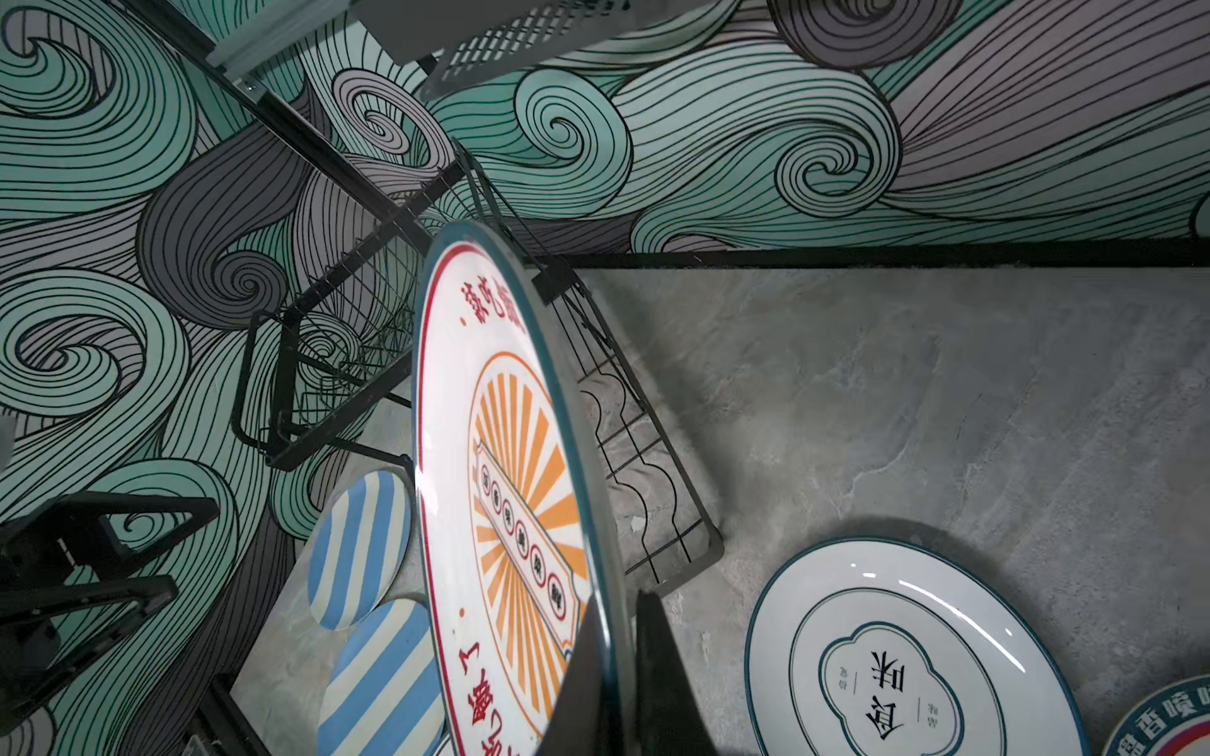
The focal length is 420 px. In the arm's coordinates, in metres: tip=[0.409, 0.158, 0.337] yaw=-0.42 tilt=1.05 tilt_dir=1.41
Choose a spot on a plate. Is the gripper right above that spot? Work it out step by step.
Plate: pixel (892, 663)
Spot straight below the gripper: (783, 638)
Gap right in the image ≈ 0.077 m
Gap up in the image ≈ -0.016 m
Image right, in the arm's axes = (cos(yaw), sin(yaw)) = (cos(-0.42), sin(-0.42)) = (0.913, -0.408)
Image up, in the arm's axes = (-sin(yaw), cos(yaw)) = (0.408, 0.913)
Move = gap right · image right + gap up · image up = 0.077 · (0.913, -0.408) + (-0.016) · (0.408, 0.913) = (0.064, -0.046) m
Goal = tip + move = (0.409, 0.158) + (0.064, -0.046) = (0.473, 0.112) m
Length of the move = √(0.064² + (-0.046)²) = 0.079 m
Lined up (within 0.02 m)? 0.079 ≥ 0.02, so no
